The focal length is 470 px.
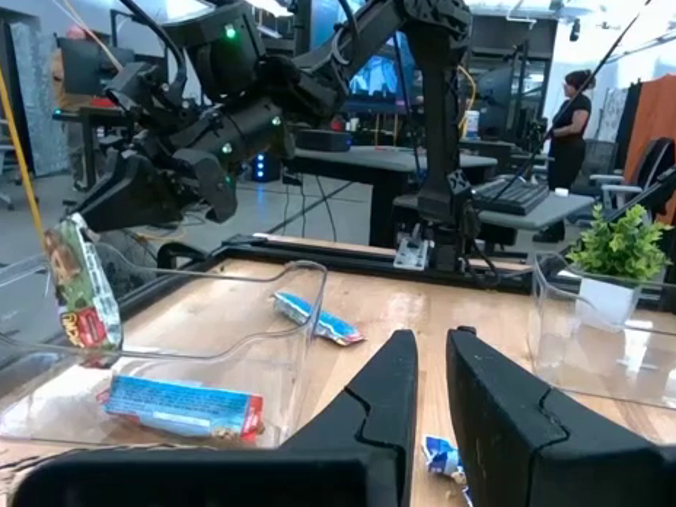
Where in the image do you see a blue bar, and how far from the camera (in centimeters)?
(184, 407), 37.2 centimeters

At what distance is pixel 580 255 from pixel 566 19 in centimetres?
469.0

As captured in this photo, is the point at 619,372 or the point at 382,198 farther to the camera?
the point at 382,198

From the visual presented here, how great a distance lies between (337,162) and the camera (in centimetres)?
126.5

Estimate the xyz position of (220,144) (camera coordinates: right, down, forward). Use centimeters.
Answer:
(-10.1, -9.5, 42.4)

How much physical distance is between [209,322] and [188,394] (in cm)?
21.3

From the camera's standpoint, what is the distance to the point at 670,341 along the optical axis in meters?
0.432

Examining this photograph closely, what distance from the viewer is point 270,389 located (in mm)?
368

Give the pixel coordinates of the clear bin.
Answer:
(207, 322)

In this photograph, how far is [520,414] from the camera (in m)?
0.063

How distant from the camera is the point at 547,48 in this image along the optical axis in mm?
4414

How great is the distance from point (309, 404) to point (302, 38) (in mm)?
1054

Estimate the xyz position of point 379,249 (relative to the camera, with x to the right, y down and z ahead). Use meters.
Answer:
(0.082, -0.007, 0.910)

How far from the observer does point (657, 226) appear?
0.582 meters

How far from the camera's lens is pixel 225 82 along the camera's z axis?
0.424m

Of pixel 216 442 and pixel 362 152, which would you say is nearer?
pixel 216 442

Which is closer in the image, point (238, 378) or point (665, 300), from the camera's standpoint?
point (238, 378)

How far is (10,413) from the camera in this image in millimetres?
372

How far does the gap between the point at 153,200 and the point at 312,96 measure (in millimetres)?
179
